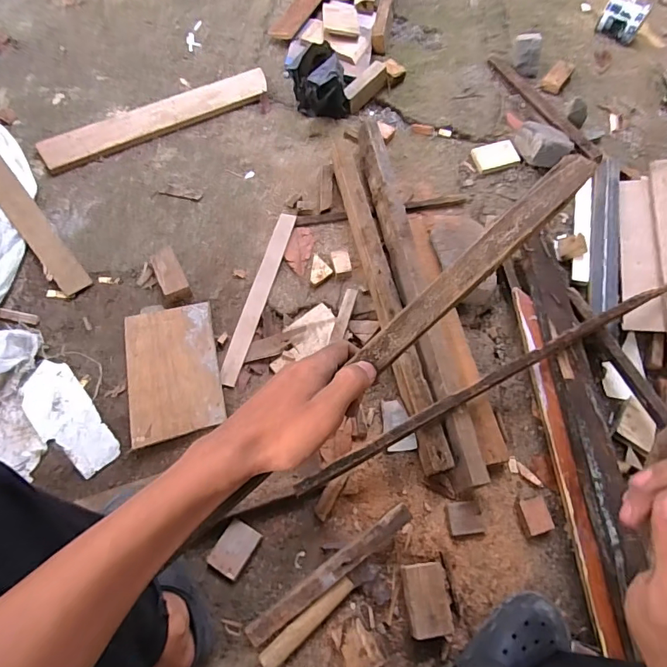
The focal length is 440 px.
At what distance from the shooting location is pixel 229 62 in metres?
1.311

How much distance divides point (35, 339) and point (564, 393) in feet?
3.329

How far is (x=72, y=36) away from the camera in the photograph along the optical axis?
1.323 m

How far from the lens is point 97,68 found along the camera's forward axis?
1.261m

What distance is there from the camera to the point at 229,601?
27.52 inches

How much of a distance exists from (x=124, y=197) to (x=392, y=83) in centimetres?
83.2

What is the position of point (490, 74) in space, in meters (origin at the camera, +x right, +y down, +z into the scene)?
(0.473, -0.784, 1.327)

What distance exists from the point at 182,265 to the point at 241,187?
26.6 cm

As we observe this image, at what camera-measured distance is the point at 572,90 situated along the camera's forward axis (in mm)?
1357

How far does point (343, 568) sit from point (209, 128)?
1093 millimetres

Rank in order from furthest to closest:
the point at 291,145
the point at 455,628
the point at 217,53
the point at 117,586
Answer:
1. the point at 217,53
2. the point at 291,145
3. the point at 455,628
4. the point at 117,586

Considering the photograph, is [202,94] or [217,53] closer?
[202,94]

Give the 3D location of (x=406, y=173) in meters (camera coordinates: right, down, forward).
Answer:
(0.193, -0.421, 1.156)

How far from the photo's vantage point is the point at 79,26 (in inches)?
53.12

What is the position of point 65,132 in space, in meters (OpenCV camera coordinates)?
(-0.688, -0.515, 1.125)

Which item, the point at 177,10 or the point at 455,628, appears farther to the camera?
the point at 177,10

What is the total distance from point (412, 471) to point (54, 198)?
1.007m

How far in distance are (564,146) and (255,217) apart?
2.529 ft

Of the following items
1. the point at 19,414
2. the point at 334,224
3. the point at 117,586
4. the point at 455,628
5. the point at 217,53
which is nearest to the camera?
the point at 117,586

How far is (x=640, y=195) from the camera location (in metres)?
1.039

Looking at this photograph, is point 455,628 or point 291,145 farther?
point 291,145

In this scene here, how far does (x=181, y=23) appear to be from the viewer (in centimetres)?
139.0

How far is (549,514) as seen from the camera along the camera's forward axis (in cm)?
77.1
